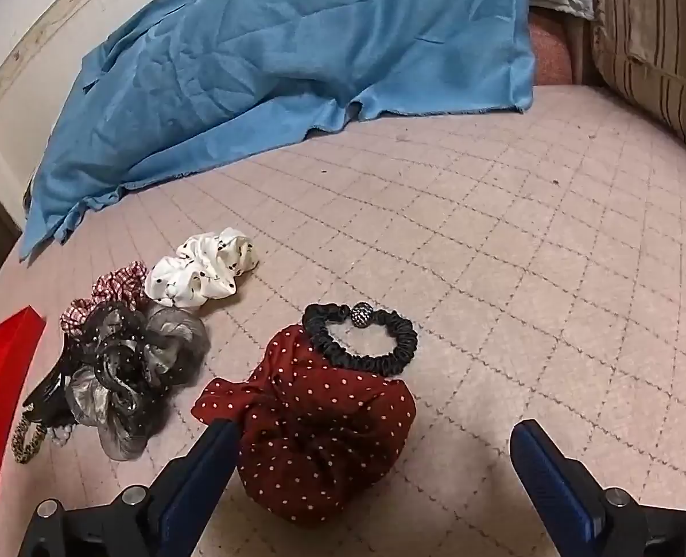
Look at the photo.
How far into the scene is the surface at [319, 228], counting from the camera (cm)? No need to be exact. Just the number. 28
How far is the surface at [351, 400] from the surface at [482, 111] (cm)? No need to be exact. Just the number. 38
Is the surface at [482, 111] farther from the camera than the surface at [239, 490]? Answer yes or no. Yes
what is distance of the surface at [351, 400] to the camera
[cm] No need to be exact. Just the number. 13
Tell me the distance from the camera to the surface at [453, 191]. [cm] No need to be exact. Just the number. 26
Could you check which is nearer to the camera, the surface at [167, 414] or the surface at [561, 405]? surface at [561, 405]
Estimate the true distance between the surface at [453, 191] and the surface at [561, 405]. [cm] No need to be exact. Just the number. 18
